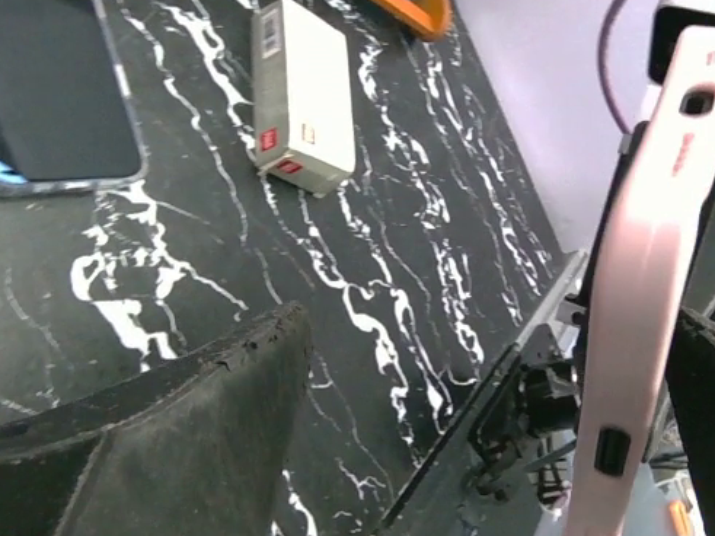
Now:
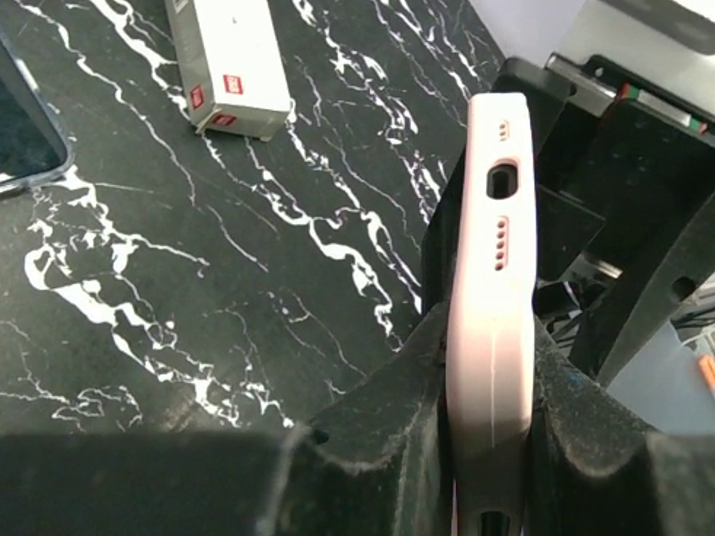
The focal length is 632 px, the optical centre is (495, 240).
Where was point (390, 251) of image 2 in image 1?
[412, 333]
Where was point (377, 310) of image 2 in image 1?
[394, 392]
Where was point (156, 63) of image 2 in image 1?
[234, 100]
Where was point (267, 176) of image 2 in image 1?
[313, 232]
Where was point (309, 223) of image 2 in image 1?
[344, 288]
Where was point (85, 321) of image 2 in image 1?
[118, 343]
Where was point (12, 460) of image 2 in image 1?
on the gripper
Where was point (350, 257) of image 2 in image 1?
[376, 331]
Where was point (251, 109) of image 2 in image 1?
[318, 162]
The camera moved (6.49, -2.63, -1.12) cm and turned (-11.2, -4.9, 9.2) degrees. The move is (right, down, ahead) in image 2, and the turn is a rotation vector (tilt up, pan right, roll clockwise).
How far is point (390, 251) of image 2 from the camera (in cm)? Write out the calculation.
Match in image 1: (412, 333)
Lens distortion: small
Without the rotation = (412, 333) rotated by (11.2, 4.9, -9.2) degrees = (473, 217)
Parallax in x = 473 - 390 = 83 px
Pixels from centre = 473 - 495 = -22 px
Depth = (focal length × move right - pixels from centre × move ahead) / parallax = (632 × 6.49 - (-22) × (-1.12)) / 83 = (4101.68 - 24.64) / 83 = 4077.04 / 83 = 49.1 cm
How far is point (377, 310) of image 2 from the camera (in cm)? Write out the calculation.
Match in image 1: (394, 392)
Lens distortion: small
Without the rotation = (394, 392) rotated by (11.2, 4.9, -9.2) degrees = (466, 275)
Parallax in x = 466 - 377 = 89 px
Pixels from centre = 466 - 495 = -29 px
Depth = (focal length × move right - pixels from centre × move ahead) / parallax = (632 × 6.49 - (-29) × (-1.12)) / 89 = (4101.68 - 32.48) / 89 = 4069.2 / 89 = 45.7 cm
